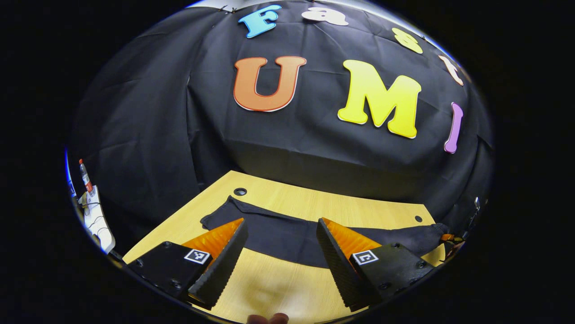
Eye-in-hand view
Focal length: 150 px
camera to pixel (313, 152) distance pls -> roughly 21 inches
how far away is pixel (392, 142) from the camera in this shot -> roughly 17 inches
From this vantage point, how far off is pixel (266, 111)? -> roughly 21 inches
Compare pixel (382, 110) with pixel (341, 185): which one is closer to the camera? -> pixel (382, 110)
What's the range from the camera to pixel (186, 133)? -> roughly 23 inches
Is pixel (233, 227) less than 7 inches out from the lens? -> yes
